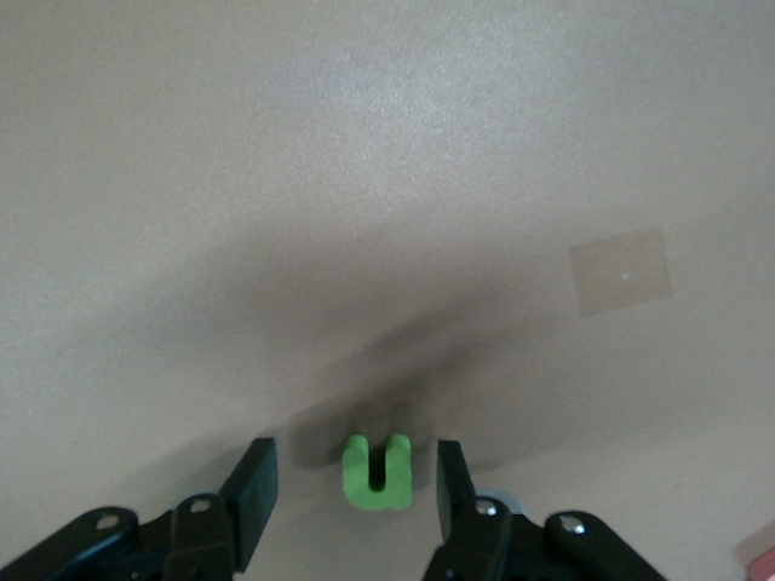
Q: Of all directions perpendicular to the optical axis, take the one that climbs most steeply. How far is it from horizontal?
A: approx. 10 deg
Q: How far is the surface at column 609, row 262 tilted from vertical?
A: approx. 89 deg
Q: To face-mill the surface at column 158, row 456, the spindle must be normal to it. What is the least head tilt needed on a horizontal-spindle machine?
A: approx. 90 deg
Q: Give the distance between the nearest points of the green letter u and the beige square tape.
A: approx. 71 mm
